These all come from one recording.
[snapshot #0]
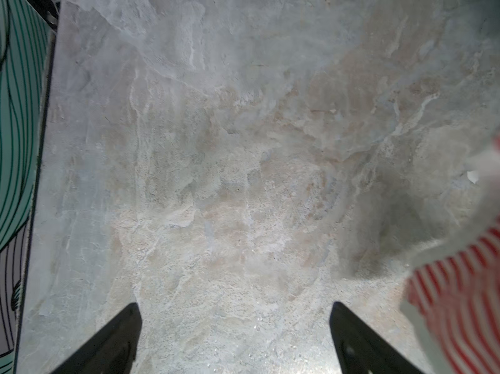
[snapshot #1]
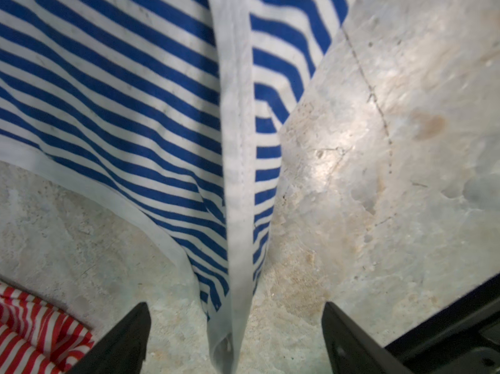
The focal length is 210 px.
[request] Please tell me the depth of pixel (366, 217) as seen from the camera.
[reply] The depth is 11.9 centimetres.
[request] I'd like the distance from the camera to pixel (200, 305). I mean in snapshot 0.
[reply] Pixel (200, 305) sits about 23.2 centimetres away.
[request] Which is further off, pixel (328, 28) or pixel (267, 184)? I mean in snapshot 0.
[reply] Pixel (328, 28) lies farther out.
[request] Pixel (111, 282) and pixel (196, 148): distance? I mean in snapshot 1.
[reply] I'd say 11.6 centimetres.
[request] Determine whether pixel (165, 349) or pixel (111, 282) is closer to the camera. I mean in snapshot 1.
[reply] Pixel (111, 282) is in front.
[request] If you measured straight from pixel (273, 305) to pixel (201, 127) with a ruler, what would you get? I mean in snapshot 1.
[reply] roughly 12.1 centimetres
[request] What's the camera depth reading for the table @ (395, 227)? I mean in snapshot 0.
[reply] Roughly 26.6 centimetres from the viewpoint.
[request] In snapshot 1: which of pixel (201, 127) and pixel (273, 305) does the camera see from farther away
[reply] That's pixel (273, 305).
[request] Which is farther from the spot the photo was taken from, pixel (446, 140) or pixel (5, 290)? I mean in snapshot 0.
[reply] Looks like pixel (446, 140).
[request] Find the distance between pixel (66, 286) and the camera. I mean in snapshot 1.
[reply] 14.6 centimetres or so.
